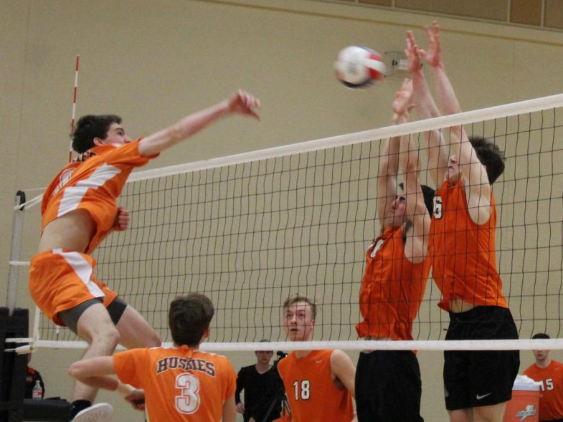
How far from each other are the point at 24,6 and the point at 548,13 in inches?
364

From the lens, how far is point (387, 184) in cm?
1143

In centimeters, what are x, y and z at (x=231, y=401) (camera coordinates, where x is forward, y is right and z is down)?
(941, -27, 103)

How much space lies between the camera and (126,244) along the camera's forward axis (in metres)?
22.5

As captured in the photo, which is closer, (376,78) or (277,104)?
(376,78)

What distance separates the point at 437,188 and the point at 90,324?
8.47 feet

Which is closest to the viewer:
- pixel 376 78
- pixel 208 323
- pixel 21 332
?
pixel 208 323

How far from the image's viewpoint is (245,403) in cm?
2086

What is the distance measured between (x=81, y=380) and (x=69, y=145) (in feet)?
50.4

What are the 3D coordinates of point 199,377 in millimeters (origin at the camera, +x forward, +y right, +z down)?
(8979, -421, 856)

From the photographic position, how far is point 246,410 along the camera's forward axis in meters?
20.4

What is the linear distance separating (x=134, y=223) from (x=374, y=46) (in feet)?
19.2

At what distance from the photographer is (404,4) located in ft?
92.2

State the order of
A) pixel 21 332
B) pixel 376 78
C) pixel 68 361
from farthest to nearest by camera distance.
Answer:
1. pixel 68 361
2. pixel 21 332
3. pixel 376 78

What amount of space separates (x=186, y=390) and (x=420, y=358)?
17162 millimetres

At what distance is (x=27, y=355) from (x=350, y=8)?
13.6 meters

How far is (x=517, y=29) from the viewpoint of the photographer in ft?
93.9

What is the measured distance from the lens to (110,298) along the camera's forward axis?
36.9 ft

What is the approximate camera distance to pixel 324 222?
25310 millimetres

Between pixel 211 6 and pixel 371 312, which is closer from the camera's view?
pixel 371 312

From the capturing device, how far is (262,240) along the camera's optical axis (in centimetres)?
2477

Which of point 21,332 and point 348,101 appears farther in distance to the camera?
point 348,101

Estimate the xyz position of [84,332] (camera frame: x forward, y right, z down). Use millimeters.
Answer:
(9740, -1097, 676)
